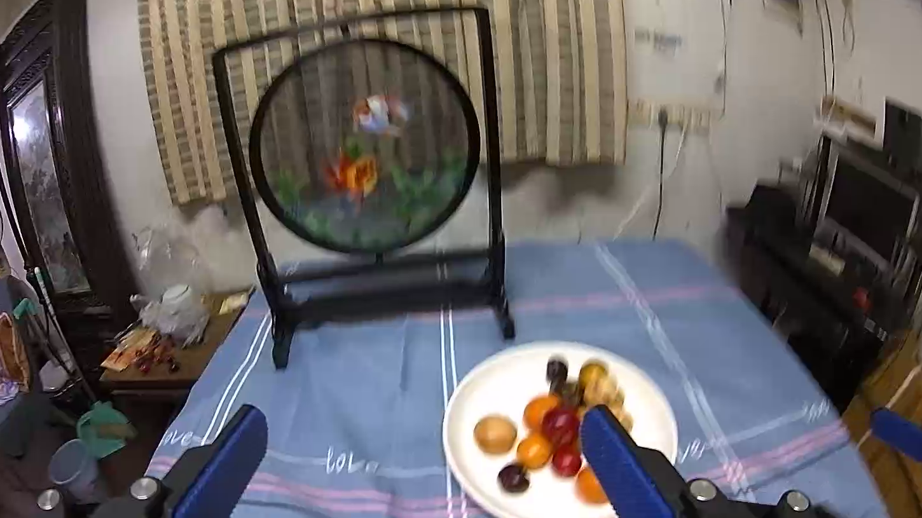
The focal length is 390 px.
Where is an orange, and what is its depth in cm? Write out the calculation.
Pixel: (533, 407)
Edges: (526, 425), (551, 394)
Span in the image = √((551 − 526)² + (425 − 394)²) = 40 px
Actual span ≈ 4.2 cm
Distance from the camera = focal length × actual span ÷ span in the image = 390 × 4.2 ÷ 40 = 41.0 cm
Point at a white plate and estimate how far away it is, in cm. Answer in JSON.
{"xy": [509, 379], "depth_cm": 45.8}
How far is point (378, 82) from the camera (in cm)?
42.3
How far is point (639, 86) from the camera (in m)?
0.943
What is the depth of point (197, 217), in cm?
122.2
